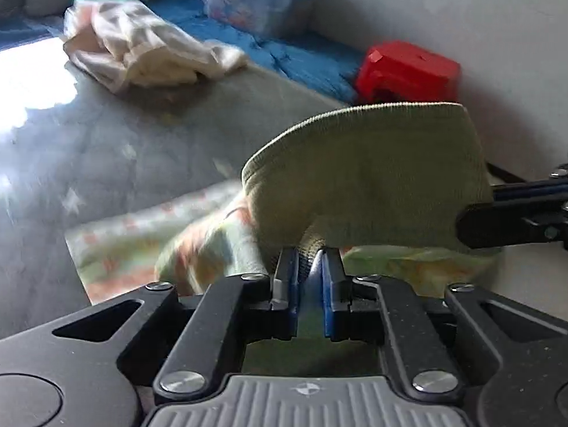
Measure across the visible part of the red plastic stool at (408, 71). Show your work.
True size ≈ 34.7 cm
Edge pixels: (357, 72), (461, 71)
Size in pixels = sqrt((461 - 357)^2 + (72 - 71)^2) = 104 px
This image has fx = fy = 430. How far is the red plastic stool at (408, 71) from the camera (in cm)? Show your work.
Depth = focal length * true size / size in pixels = 430 * 34.7 / 104 = 143.5 cm
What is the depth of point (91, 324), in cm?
7.7
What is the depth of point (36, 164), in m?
0.34
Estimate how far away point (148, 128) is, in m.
0.42
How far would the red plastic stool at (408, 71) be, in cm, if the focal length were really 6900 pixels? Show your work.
Depth = focal length * true size / size in pixels = 6900 * 34.7 / 104 = 2302.2 cm
